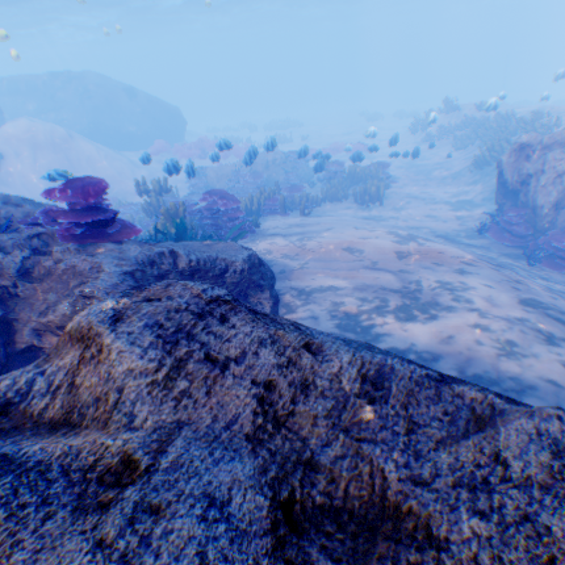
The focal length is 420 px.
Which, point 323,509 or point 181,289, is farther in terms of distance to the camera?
point 181,289

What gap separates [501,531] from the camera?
1379 mm

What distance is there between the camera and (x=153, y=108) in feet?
102

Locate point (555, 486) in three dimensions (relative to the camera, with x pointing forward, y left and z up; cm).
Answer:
(145, -89, -67)

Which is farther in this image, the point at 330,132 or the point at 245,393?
the point at 330,132

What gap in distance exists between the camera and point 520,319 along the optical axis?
5.81 meters

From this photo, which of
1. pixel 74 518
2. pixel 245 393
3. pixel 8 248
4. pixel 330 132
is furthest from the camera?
pixel 330 132

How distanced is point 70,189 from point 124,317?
3.77 metres

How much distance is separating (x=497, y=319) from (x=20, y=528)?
578cm

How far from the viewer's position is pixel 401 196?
679 inches

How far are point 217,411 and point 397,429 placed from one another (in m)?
0.74

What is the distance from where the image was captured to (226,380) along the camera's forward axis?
1740 mm

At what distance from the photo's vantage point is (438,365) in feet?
16.0

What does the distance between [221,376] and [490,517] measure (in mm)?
1055

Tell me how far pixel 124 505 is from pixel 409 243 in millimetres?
7919

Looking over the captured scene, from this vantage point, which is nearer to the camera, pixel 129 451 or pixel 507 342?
pixel 129 451

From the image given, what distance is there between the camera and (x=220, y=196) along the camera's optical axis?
1082 centimetres

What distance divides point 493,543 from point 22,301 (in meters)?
4.63

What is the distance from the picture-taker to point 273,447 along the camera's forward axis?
163cm

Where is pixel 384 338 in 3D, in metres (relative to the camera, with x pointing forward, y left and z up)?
(5.44, -1.26, -0.71)

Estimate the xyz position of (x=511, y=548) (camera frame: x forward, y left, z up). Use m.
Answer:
(1.33, -0.69, -0.81)

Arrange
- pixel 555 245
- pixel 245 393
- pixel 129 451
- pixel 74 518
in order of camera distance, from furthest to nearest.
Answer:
pixel 555 245 > pixel 245 393 > pixel 129 451 > pixel 74 518

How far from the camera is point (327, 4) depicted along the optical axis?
56.4 meters
